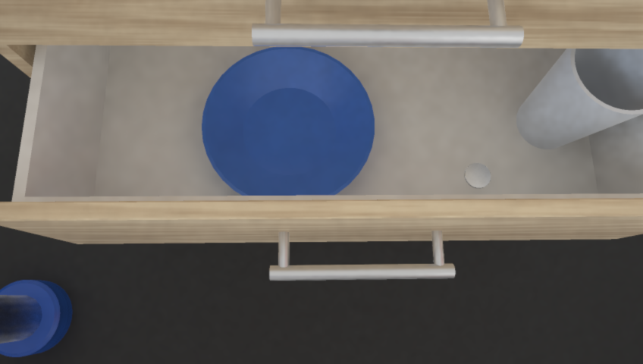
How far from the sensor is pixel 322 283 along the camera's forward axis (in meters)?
0.544

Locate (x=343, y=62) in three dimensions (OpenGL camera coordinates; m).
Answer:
(0.021, 0.117, -0.448)

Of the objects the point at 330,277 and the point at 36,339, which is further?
the point at 36,339

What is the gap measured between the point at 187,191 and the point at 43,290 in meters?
0.230

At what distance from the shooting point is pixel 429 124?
17.12 inches

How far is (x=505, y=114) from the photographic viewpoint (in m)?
0.440

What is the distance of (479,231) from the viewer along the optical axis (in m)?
0.355

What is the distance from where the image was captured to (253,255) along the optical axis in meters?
0.549

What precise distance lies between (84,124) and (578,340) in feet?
1.895

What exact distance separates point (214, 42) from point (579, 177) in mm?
349

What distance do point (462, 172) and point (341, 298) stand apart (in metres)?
0.216

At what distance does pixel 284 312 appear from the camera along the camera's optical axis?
0.534 m

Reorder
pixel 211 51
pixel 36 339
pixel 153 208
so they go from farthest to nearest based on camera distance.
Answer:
pixel 36 339
pixel 211 51
pixel 153 208

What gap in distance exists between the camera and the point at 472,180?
421 millimetres

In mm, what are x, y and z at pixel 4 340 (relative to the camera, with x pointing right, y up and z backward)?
(-309, -154, -445)

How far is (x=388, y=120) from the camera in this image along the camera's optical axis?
0.435 meters

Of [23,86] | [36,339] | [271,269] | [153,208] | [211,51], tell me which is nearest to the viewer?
[153,208]

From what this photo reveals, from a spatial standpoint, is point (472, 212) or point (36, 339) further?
point (36, 339)

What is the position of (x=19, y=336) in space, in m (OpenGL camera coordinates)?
(-0.307, -0.157, -0.464)

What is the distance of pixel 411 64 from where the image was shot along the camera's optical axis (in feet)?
1.476

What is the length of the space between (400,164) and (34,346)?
0.427 metres

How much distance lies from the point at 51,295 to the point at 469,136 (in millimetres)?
471

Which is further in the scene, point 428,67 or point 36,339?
point 36,339
